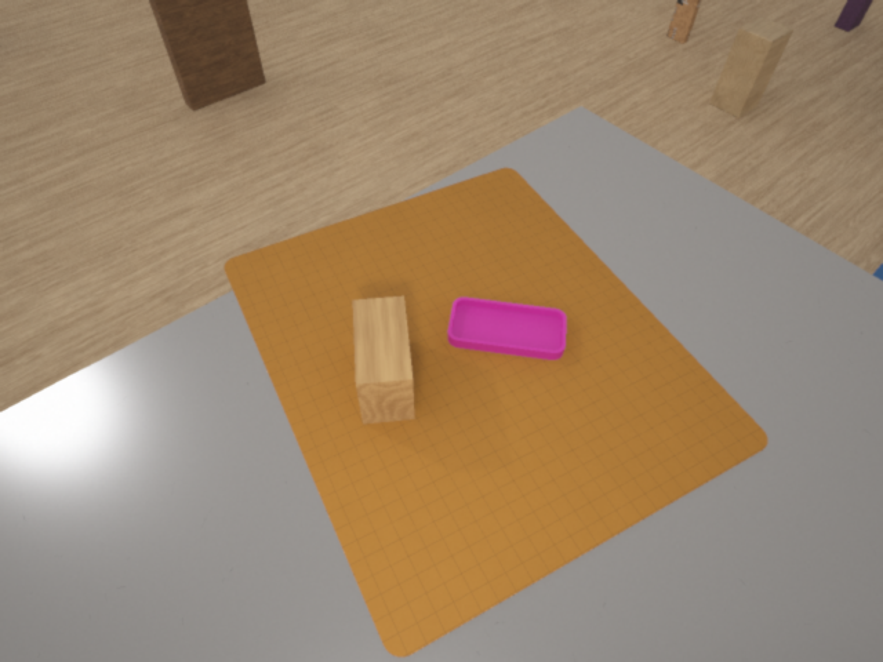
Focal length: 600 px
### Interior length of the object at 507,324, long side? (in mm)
104 mm.

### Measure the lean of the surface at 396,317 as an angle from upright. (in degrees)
90°.

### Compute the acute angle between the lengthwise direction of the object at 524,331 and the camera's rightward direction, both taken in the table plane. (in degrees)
9°.

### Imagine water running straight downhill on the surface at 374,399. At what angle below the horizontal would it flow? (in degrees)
90°.

